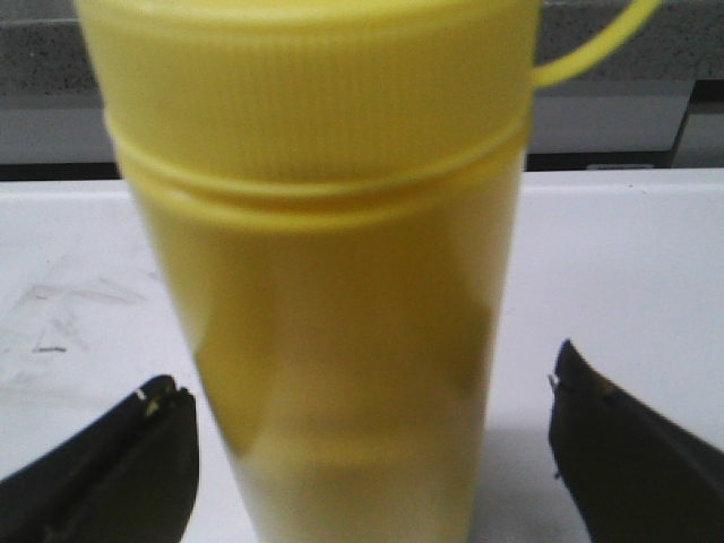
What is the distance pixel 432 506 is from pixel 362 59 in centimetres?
9.7

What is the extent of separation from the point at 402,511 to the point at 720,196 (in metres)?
0.279

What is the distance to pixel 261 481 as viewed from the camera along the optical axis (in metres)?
0.113

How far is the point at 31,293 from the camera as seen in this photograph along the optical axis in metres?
0.268

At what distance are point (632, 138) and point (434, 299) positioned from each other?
0.956 feet

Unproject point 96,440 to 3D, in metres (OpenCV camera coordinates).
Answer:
(-0.040, 0.028, 0.086)

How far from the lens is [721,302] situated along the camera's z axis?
0.803 feet

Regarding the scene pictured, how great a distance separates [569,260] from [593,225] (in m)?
0.034

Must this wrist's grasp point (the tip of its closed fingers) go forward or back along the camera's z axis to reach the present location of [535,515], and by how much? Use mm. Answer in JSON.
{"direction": "forward", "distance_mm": 60}

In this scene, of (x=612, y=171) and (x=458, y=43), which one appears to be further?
(x=612, y=171)

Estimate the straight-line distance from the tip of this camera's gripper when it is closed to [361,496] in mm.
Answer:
17

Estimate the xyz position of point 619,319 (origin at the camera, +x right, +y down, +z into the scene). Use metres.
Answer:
(0.111, 0.026, 0.239)

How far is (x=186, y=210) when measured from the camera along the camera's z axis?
0.242 feet

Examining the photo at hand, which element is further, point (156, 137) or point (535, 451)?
point (535, 451)

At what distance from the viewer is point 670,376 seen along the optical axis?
216 millimetres

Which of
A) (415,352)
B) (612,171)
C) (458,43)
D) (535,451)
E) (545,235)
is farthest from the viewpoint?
(612,171)

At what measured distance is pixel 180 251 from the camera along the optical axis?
3.14 inches

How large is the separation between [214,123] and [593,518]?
0.295ft

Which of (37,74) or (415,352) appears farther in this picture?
(37,74)

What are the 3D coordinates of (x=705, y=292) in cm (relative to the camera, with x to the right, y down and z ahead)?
(15.4, 1.5, 25.0)

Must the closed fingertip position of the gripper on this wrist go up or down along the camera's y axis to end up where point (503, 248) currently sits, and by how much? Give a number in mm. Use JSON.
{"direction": "up", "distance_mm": 34}

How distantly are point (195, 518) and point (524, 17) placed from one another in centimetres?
17.4

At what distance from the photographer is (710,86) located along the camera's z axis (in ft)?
0.987

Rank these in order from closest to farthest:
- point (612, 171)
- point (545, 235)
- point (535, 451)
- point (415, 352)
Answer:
point (415, 352) → point (535, 451) → point (545, 235) → point (612, 171)

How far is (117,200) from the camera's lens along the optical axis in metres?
0.328

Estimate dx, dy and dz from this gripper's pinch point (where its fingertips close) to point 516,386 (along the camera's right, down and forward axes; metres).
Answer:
(0.058, 0.017, 0.099)

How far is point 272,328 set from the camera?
79mm
